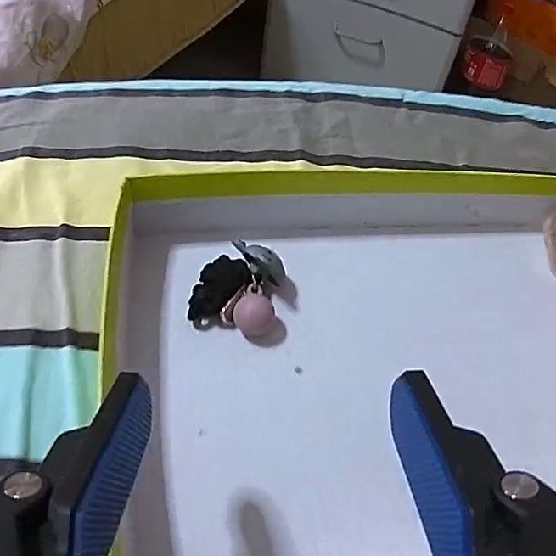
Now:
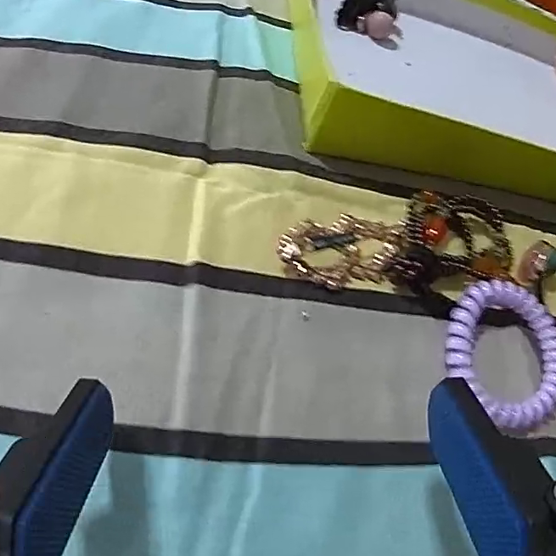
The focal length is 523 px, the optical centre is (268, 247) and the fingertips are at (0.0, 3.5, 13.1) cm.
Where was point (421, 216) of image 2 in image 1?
out of view
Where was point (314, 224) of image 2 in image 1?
out of view
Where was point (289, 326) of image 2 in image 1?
out of view
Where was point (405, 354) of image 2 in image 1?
out of view
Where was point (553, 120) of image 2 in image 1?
[531, 360]
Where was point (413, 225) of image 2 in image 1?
out of view
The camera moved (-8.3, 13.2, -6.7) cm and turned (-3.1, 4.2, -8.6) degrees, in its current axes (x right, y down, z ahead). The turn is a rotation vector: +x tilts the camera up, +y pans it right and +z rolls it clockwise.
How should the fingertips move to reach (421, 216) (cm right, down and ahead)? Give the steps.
Same point in image 1: out of view, so can't triangulate
Depth by eye: about 18.9 cm
Right of the camera: about 5.7 cm
Down from the camera: about -1.2 cm
From the fingertips = (right, down, depth) - fingertips = (5.7, -1.2, 18.9) - (0.0, 3.5, 13.1) = (5.7, -4.7, 5.8) cm
Is that point where the fingertips would close? no
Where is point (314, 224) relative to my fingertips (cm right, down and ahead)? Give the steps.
Same point in image 1: out of view, so can't triangulate
Depth by eye: about 18.2 cm
Right of the camera = (x - centre x) * depth / focal length = (314 - 268) * 18.2 / 523 = 1.6 cm
Down from the camera = (y - centre y) * depth / focal length = (224 - 247) * 18.2 / 523 = -0.8 cm
From the fingertips = (right, down, depth) - fingertips = (1.6, -0.8, 18.2) - (0.0, 3.5, 13.1) = (1.6, -4.3, 5.1) cm
Is that point where the fingertips would close? no
